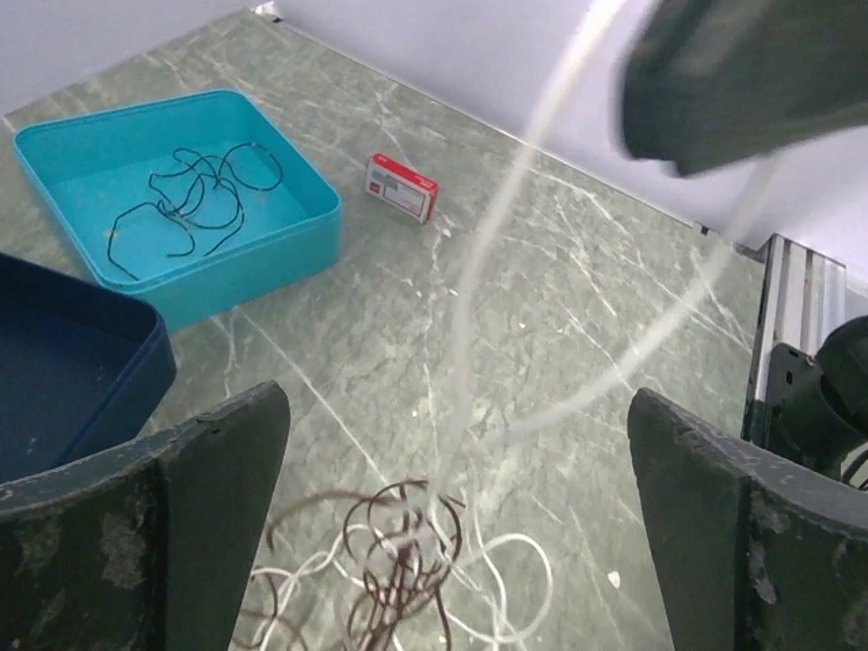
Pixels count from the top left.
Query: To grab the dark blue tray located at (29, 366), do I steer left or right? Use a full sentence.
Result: To center on the dark blue tray located at (29, 366), the arm must translate left.
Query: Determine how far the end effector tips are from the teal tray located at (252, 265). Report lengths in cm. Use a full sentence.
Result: Measured at the fingertips, my distance to the teal tray located at (252, 265) is 33.9cm.
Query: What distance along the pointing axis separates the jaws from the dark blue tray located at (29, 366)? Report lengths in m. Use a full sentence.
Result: Only counting the approach direction, the dark blue tray located at (29, 366) is forward of the fingertip plane by 0.139m.
